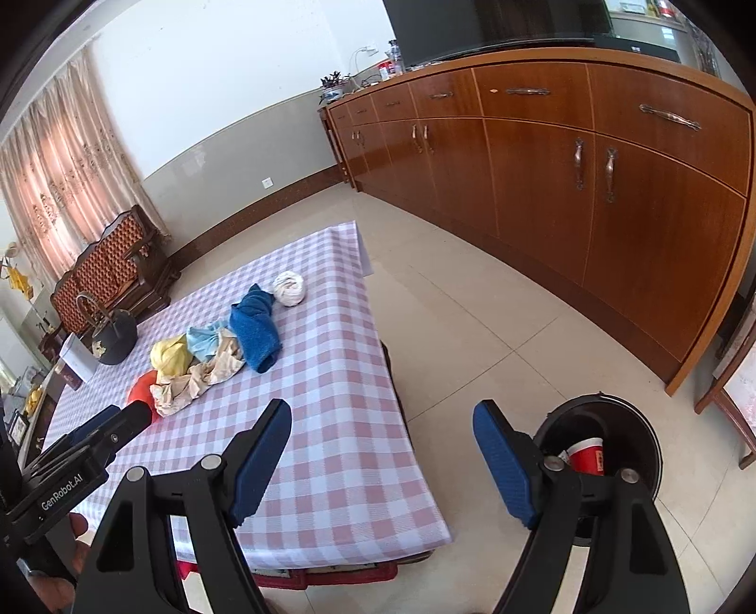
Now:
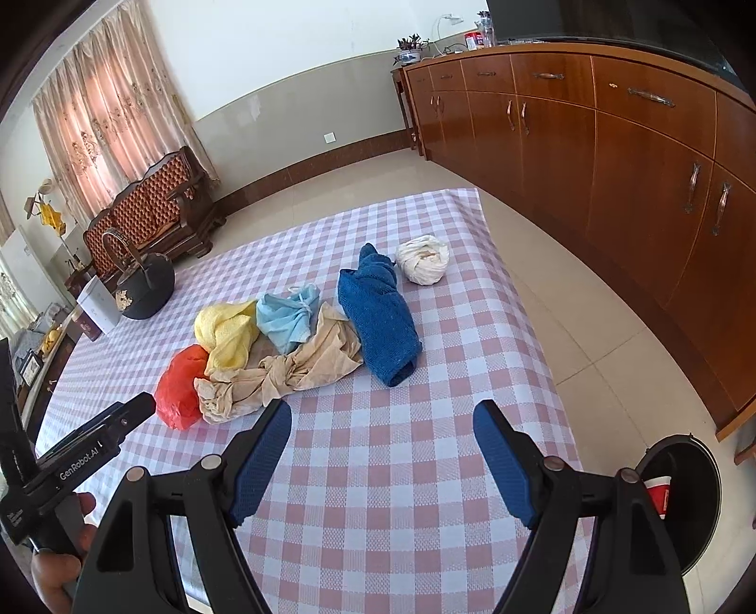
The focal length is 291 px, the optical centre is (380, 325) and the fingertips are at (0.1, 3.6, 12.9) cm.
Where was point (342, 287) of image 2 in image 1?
[231, 315]
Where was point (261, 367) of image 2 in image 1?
[189, 373]
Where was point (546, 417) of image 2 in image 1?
[358, 379]
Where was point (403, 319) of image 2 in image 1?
[265, 330]
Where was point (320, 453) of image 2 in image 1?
[222, 420]
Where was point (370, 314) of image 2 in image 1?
[245, 329]
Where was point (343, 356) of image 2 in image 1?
[232, 358]
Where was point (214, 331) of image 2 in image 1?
[161, 356]
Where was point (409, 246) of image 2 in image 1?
[278, 280]
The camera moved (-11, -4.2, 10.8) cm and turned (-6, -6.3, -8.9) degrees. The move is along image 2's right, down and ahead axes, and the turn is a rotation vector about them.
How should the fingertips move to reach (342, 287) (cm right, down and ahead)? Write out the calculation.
In image 1: (231, 315)
Lens distortion: too large to triangulate
Depth by eye ~ 23.0 cm
Right of the camera = (x - centre x) * depth / focal length = (342 - 380) * 23.0 / 291 = -3.0 cm
Down from the camera = (y - centre y) * depth / focal length = (287 - 325) * 23.0 / 291 = -3.0 cm
From the fingertips = (right, down, depth) - fingertips = (-3.0, -3.0, 23.0) - (0.1, 3.6, 12.9) = (-3.1, -6.6, 10.1) cm
Would closing now pinch that exact spot? no
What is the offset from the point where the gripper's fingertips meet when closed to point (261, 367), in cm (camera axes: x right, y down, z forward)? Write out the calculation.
In image 1: (189, 373)
Lens distortion: noticeable, but triangulation still works here
Corrected for the turn = (189, 373) rotated by (6, 6.3, 8.9) degrees = (230, 315)
Shift in y = 315 - 367 = -52 px
Pixels from centre = 315 - 325 = -10 px
Depth = (focal length * move down - pixels from centre * move ahead) / shift = (291 * (-4.2) - (-10) * 10.8) / (-52) = (-1222.2 - (-108)) / (-52) = -1114.2 / (-52) = 21.4 cm
Right of the camera ~ -9.4 cm
Down from the camera ~ 3.3 cm
From the fingertips = (right, down, depth) - fingertips = (-9.4, 3.3, 21.4) - (0.1, 3.6, 12.9) = (-9.5, -0.3, 8.5) cm
Would closing now pinch that exact spot? no
